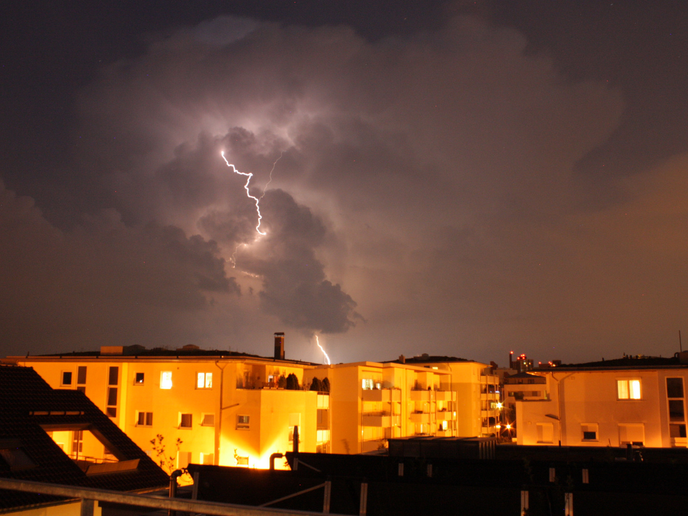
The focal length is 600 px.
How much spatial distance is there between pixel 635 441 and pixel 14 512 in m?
29.6

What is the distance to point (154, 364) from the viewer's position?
40260 millimetres

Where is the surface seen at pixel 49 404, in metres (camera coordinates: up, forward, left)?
(-6.76, 27.12, 13.53)

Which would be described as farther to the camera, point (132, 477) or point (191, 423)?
point (191, 423)

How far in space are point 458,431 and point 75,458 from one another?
43432 millimetres

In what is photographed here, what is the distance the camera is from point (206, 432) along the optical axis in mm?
37317

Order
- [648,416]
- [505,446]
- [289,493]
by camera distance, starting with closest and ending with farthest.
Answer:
1. [289,493]
2. [505,446]
3. [648,416]

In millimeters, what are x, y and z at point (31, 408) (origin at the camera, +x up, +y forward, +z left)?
(-6585, 25769, 13646)

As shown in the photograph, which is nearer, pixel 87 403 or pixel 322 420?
pixel 87 403

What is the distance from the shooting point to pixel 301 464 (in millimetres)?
12152

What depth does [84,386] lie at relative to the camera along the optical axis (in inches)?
1637

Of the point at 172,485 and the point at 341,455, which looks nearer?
the point at 172,485

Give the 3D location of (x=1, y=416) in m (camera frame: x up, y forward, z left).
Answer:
(-6.41, 23.82, 13.86)

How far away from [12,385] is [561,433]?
28.7 m

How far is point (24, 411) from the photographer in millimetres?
25221

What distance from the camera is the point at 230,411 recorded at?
3705cm

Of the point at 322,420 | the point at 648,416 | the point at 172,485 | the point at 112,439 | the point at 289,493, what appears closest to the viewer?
the point at 289,493

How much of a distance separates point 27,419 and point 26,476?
15.1 ft

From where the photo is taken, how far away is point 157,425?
38617 millimetres

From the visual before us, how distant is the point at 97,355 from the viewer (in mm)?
43525

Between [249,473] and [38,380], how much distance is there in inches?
987

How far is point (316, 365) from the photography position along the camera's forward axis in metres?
49.0

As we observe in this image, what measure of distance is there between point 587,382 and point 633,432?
3295 mm
